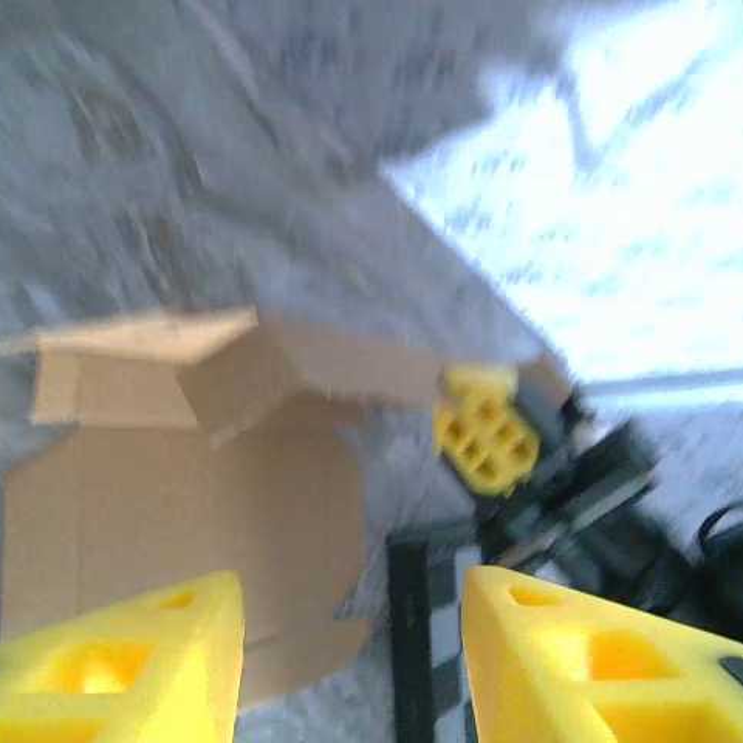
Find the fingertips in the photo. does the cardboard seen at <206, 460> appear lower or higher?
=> Higher.
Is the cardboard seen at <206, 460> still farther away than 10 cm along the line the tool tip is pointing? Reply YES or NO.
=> YES.
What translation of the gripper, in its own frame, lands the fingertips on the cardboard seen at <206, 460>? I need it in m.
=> left 0.088 / down 0.143 / forward 0.252
